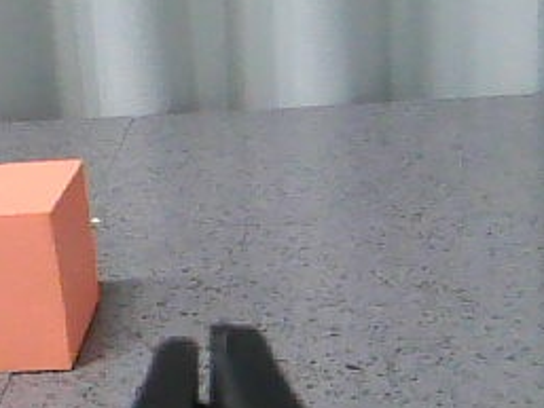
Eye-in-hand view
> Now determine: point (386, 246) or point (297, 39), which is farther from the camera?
point (297, 39)
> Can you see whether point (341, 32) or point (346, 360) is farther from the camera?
point (341, 32)
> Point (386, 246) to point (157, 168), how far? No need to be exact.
about 179 millimetres
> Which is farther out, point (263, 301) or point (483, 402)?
point (263, 301)
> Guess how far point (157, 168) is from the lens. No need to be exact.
about 607 millimetres
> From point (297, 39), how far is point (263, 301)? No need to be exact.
about 319 millimetres
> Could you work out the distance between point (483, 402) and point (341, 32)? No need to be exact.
about 407 millimetres
